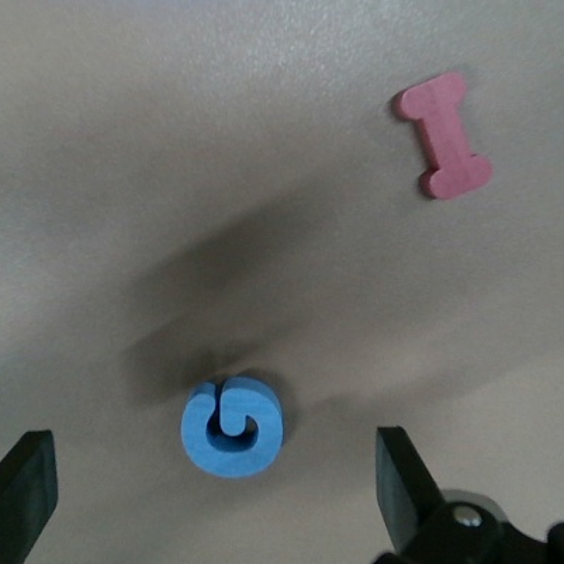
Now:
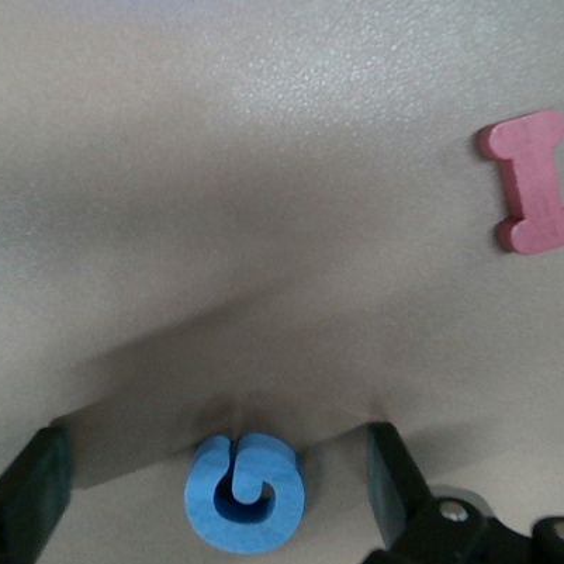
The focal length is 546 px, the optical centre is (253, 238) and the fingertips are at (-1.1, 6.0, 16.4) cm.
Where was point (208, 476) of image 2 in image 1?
[198, 416]
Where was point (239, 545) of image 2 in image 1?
[232, 470]
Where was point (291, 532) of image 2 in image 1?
[275, 456]
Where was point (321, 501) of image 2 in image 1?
[299, 427]
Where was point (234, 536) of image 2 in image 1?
[227, 463]
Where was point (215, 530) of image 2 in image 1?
[211, 460]
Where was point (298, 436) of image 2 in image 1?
[275, 375]
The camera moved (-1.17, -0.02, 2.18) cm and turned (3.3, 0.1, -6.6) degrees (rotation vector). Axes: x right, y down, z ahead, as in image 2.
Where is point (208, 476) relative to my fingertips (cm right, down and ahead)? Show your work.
In image 1: (198, 416)
Lens distortion: small
Without the rotation = (198, 416) rotated by (-3.3, -0.1, 6.6) degrees = (174, 444)
Shift in x = 174 - 208 = -34 px
Pixels from centre = 174 - 253 = -79 px
Depth = (focal length * move right - pixels from centre * move ahead) / shift = (546 * (-1.17) - (-79) * 2.18) / (-34) = (-638.82 - (-172.22)) / (-34) = -466.6 / (-34) = 13.7 cm
Right of the camera = (x - centre x) * depth / focal length = (208 - 253) * 13.7 / 546 = -1.1 cm
Down from the camera = (y - centre y) * depth / focal length = (476 - 238) * 13.7 / 546 = 6.0 cm
Offset = (right, down, depth) - fingertips = (-1.1, 6.0, 13.7) - (-1.1, 6.0, 16.4) = (0.0, 0.0, -2.7) cm
Between the fingers? maybe
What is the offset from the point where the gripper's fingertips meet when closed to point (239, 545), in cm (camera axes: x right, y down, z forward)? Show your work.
In image 1: (232, 470)
Lens distortion: small
Without the rotation = (232, 470) rotated by (-3.3, -0.1, 6.6) degrees = (201, 504)
Shift in y = 504 - 545 = -41 px
Pixels from centre = 504 - 238 = 266 px
Depth = (focal length * move down - pixels from centre * move ahead) / shift = (546 * (-0.02) - 266 * 2.18) / (-41) = (-10.92 - 579.88) / (-41) = -590.8 / (-41) = 14.4 cm
Right of the camera = (x - centre x) * depth / focal length = (239 - 253) * 14.4 / 546 = -0.4 cm
Down from the camera = (y - centre y) * depth / focal length = (545 - 238) * 14.4 / 546 = 8.1 cm
Offset = (right, down, depth) - fingertips = (-0.4, 8.1, 14.4) - (-1.1, 6.0, 16.4) = (0.7, 2.1, -2.0) cm
Between the fingers? no
